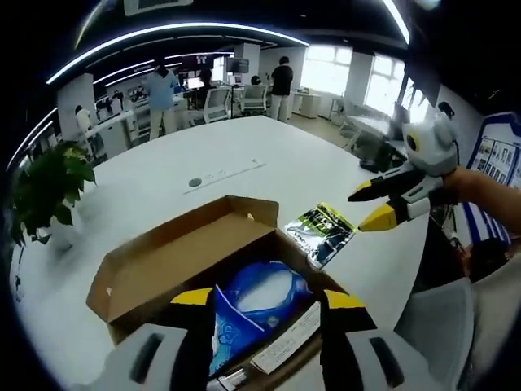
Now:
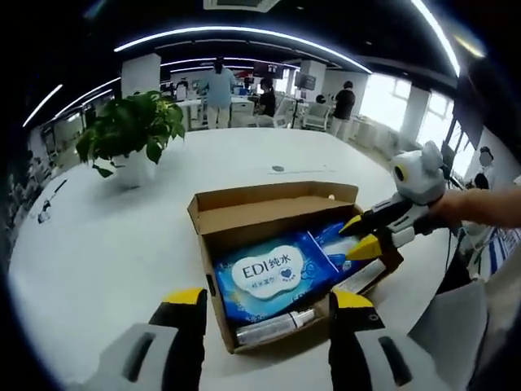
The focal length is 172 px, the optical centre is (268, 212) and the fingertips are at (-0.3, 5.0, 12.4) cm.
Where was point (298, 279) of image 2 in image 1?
[217, 344]
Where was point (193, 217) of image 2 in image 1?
[95, 300]
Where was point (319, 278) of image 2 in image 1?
[240, 342]
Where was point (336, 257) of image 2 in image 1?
[254, 314]
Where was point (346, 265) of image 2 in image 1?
[271, 321]
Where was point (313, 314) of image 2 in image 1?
[245, 375]
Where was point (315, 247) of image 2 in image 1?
[227, 306]
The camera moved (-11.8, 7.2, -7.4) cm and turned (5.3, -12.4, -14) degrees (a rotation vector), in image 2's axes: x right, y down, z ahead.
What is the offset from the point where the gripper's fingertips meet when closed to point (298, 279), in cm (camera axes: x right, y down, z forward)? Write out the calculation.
Same point in image 1: (217, 344)
Lens distortion: too large to triangulate
Depth ≈ 23.5 cm
Right of the camera ≈ 4.4 cm
Down from the camera ≈ 9.7 cm
From the fingertips = (right, down, depth) - fingertips = (4.4, 9.7, 23.5) - (-0.3, 5.0, 12.4) = (4.7, 4.7, 11.1) cm
Between the fingers? no
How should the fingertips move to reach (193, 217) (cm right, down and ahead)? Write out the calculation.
Same point in image 1: (95, 300)
Lens distortion: too large to triangulate
Depth ≈ 22.7 cm
Right of the camera ≈ -10.7 cm
Down from the camera ≈ 0.7 cm
From the fingertips = (right, down, depth) - fingertips = (-10.7, 0.7, 22.7) - (-0.3, 5.0, 12.4) = (-10.4, -4.3, 10.3) cm
Between the fingers? no
